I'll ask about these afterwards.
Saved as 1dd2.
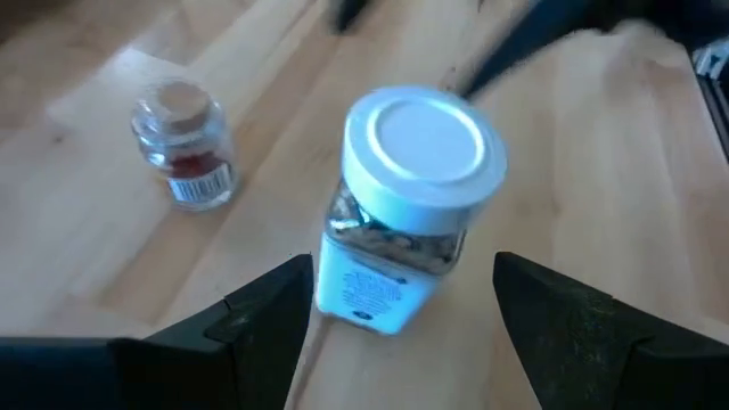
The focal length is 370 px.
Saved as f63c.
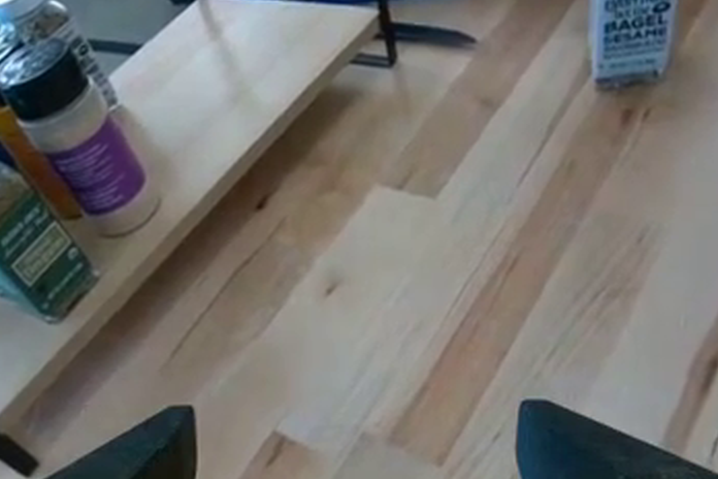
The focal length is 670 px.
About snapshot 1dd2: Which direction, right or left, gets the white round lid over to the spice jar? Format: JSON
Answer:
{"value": "left"}
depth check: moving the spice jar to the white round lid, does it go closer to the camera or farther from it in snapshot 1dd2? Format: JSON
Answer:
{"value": "closer"}
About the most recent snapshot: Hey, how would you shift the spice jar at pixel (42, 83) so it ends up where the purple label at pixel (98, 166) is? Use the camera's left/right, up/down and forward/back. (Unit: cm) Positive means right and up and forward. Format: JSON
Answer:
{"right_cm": 1.8, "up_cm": -3.4, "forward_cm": 3.8}
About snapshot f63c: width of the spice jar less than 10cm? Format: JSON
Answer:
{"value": true}
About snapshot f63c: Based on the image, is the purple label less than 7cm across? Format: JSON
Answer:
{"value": true}
